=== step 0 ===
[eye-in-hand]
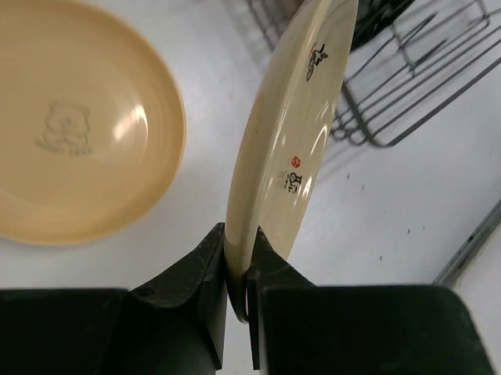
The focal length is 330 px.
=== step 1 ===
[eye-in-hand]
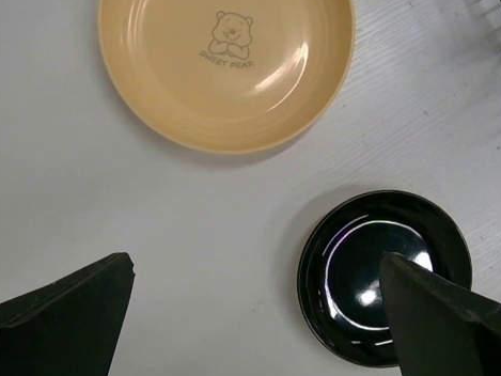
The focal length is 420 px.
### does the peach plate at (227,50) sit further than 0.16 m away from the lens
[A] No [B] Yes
[B]

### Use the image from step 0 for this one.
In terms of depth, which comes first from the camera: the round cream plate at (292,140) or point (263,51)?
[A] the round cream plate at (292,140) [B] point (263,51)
[A]

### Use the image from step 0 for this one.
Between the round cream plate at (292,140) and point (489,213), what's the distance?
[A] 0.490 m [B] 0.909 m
[A]

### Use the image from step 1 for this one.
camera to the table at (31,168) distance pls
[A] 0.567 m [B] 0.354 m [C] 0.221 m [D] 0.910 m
[B]

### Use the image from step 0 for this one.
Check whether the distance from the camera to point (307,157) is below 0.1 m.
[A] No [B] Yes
[A]

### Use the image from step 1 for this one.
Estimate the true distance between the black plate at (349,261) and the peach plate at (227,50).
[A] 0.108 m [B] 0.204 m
[B]

